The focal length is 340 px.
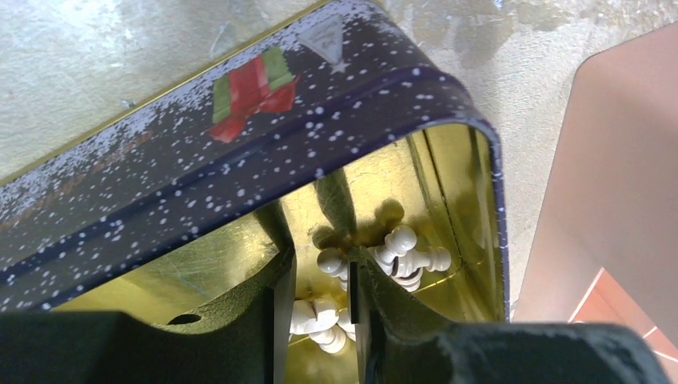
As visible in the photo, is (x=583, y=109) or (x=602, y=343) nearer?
(x=602, y=343)

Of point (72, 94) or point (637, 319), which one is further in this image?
point (637, 319)

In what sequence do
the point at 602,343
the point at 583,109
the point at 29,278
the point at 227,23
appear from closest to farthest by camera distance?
the point at 602,343, the point at 29,278, the point at 227,23, the point at 583,109

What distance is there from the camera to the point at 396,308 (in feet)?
0.274

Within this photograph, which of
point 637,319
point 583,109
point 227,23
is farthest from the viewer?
point 637,319

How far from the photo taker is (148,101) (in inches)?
3.61

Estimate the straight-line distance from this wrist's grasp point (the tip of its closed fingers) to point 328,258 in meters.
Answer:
0.003

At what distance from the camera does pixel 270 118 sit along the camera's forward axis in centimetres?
6.2

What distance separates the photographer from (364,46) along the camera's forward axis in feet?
0.214

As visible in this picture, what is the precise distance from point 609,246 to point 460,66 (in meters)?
0.101

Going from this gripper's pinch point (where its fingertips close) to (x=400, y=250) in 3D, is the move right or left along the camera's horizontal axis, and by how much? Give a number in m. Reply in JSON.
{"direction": "right", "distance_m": 0.031}

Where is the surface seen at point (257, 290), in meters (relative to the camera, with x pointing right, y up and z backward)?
(-0.024, -0.026, -0.094)

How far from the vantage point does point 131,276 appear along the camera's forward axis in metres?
0.136

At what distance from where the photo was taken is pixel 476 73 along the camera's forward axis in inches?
4.41

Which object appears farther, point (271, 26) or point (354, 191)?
point (354, 191)

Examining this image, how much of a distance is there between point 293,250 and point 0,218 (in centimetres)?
8.8

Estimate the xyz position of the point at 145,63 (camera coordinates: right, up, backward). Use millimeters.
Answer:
(-50, 33, -85)

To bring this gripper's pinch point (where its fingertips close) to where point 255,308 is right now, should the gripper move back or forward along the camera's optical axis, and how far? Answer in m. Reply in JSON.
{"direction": "back", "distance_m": 0.066}

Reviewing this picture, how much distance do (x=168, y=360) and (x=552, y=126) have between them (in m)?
0.152

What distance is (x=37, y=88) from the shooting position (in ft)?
0.272

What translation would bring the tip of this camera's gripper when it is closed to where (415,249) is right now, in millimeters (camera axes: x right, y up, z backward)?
(40, 0, -9)

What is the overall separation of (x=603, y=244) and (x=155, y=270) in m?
0.186

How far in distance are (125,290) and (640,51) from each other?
0.210 metres

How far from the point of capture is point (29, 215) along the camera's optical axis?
0.077 metres

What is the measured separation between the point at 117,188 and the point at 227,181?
29 mm

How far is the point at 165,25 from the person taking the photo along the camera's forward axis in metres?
0.080

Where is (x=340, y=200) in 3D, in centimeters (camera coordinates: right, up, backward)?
(-0.2, -0.2, -13.4)
